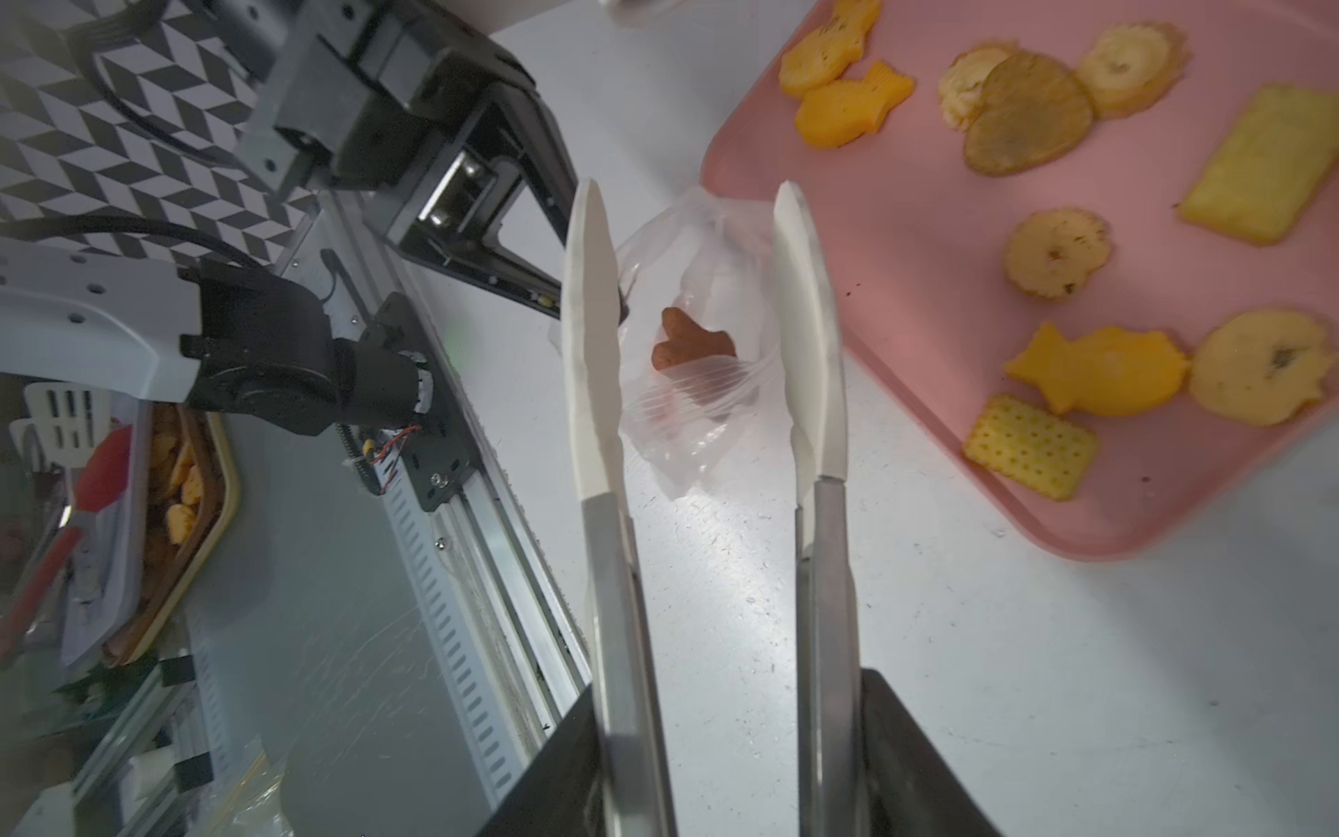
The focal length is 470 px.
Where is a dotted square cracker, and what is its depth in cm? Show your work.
Location: (1025, 443)
Edges: (1015, 479), (1047, 412)
Apparent size = √((1047 - 1015)² + (479 - 412)²) = 74 px
Real size ≈ 3.2 cm
Distance from the camera = focal length · real size / apparent size = 470 · 3.2 / 74 = 20.3 cm
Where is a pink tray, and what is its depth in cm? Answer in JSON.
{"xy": [913, 219], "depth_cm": 25.4}
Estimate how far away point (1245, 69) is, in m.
0.202
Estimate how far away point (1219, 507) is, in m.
0.190
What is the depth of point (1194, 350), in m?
0.199
